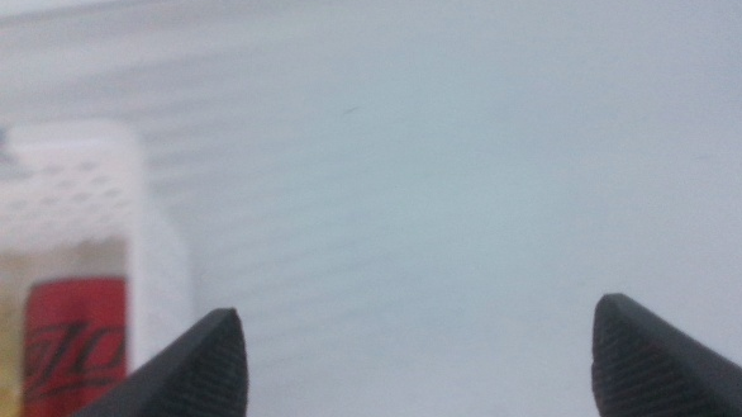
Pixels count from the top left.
- the dustbin @ 76,188 left/right of gripper: left
